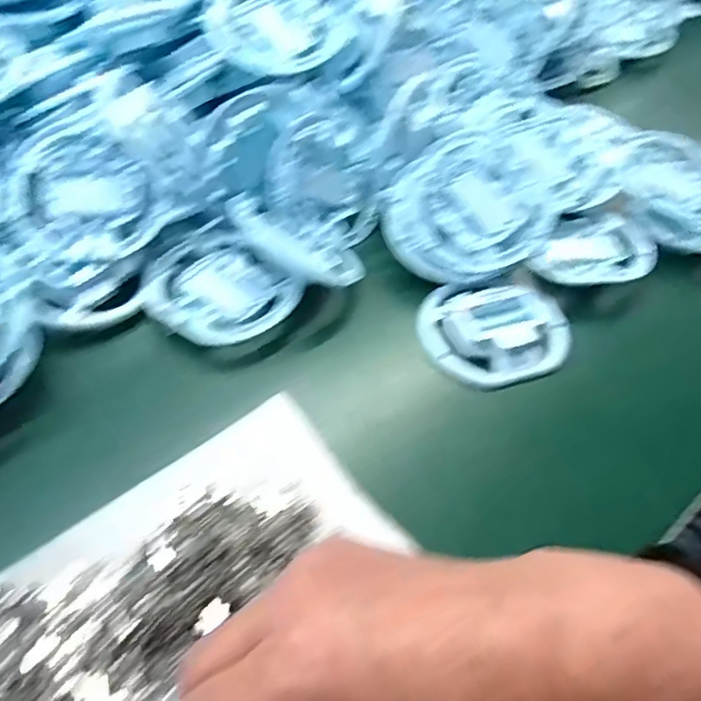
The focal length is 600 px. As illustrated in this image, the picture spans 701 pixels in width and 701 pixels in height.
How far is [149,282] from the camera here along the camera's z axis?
43.4 centimetres

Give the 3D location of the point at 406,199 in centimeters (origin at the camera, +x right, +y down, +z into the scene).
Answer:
(4.3, -11.5, 45.7)

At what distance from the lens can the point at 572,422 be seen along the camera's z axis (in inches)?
18.75

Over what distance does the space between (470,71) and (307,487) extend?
0.424 m

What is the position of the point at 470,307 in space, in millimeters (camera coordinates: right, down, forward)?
(89, -32, 441)

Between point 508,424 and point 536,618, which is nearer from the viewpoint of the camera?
point 536,618

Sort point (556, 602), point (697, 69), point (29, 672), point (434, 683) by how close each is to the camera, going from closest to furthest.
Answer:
point (434, 683)
point (556, 602)
point (29, 672)
point (697, 69)

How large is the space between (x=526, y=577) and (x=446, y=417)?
10.60 inches

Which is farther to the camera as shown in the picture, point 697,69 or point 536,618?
point 697,69

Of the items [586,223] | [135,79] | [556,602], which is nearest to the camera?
[556,602]

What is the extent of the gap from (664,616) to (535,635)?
5.0 cm

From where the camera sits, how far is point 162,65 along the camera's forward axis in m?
0.466

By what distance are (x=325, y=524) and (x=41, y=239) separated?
0.279 m

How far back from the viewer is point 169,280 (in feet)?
1.443

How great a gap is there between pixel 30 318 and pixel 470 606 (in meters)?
0.335

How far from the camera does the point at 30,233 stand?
41.7cm

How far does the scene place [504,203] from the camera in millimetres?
460

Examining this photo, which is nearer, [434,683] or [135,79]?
[434,683]

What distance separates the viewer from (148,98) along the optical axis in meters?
0.448

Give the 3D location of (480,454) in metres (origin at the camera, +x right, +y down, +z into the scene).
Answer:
(0.103, 0.082, 0.474)

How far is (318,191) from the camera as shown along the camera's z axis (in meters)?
0.481

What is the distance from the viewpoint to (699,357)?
0.479m

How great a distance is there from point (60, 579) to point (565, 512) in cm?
35.1
